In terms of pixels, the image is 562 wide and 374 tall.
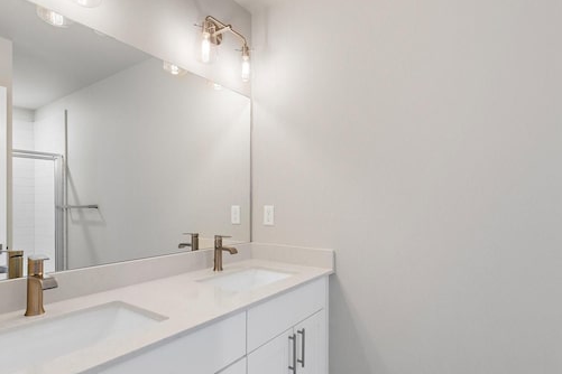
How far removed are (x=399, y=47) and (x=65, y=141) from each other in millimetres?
1485

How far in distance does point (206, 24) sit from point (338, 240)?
1334 mm

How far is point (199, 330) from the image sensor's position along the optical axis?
91 cm

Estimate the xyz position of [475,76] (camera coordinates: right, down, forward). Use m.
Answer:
(0.82, -0.46, 1.33)

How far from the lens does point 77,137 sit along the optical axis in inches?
48.2

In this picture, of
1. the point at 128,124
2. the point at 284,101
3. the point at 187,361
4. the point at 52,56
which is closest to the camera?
the point at 187,361

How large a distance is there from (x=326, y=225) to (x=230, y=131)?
32.0 inches

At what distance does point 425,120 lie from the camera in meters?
1.44

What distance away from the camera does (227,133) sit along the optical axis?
192cm

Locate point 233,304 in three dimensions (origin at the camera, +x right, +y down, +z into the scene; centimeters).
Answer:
(-16, 40, 107)

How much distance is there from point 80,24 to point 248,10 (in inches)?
43.1

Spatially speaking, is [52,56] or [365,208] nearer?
[52,56]

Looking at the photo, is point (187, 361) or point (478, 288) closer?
point (187, 361)

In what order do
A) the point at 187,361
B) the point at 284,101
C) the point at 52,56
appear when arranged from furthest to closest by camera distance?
the point at 284,101 → the point at 52,56 → the point at 187,361

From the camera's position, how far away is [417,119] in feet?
4.78

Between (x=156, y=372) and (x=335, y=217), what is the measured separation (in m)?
1.11

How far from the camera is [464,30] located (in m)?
1.36

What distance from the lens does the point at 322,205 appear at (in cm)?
171

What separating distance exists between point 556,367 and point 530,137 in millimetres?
880

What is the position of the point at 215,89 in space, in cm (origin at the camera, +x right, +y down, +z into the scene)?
(-37, -56, 183)

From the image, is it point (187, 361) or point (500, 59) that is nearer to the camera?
point (187, 361)

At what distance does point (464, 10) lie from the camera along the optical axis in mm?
1366

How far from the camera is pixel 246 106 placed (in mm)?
2010
